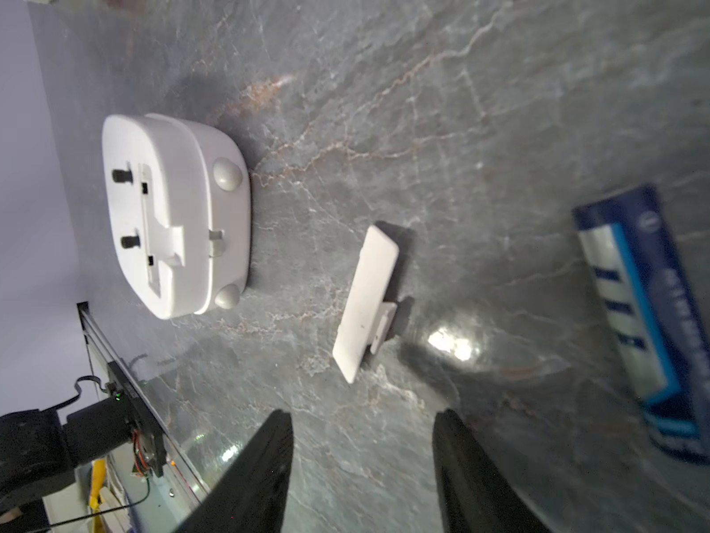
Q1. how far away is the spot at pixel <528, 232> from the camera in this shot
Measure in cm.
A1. 7.5

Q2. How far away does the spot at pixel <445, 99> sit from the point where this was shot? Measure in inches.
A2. 3.2

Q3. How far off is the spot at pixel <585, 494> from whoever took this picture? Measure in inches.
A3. 3.1

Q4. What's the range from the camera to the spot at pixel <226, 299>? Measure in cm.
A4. 15.2

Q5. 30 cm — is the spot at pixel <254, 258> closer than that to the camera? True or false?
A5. True

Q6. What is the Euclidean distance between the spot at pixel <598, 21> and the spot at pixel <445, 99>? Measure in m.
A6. 0.033

